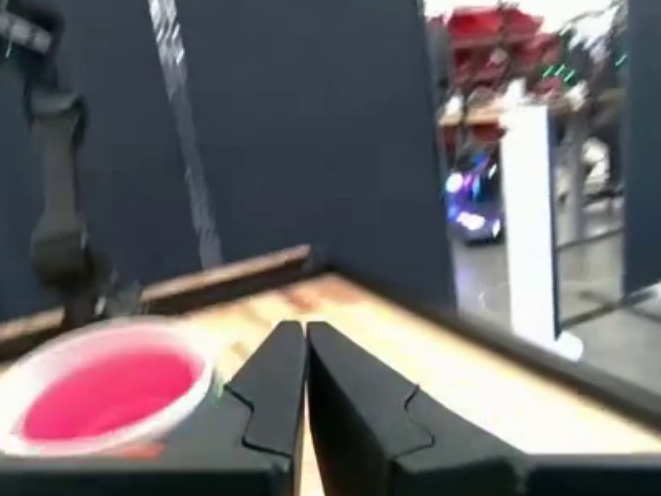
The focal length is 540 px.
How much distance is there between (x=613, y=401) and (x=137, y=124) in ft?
4.512

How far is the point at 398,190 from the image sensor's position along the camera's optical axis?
5.992 ft

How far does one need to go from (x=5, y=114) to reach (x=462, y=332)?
1.309 metres

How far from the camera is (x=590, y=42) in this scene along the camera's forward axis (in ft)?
10.741

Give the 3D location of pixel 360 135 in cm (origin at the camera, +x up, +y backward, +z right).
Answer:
(35.4, -173.6, 8.8)

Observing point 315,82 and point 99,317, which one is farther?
point 315,82

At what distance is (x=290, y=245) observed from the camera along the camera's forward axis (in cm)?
172.1

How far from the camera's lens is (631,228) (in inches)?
95.65

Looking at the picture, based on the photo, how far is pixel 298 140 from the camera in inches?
65.55

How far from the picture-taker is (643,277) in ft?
8.267

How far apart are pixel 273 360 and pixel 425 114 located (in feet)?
5.933

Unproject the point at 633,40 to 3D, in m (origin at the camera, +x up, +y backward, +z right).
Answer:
(0.785, -2.215, 1.135)

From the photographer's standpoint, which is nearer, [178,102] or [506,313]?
[178,102]

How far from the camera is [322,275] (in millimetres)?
834

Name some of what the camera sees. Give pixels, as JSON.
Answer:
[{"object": "pink bowl", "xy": [107, 391]}]

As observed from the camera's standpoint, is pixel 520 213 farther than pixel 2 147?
Yes

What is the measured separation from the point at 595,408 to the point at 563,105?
9.741 feet

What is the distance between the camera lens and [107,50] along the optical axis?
1414 millimetres
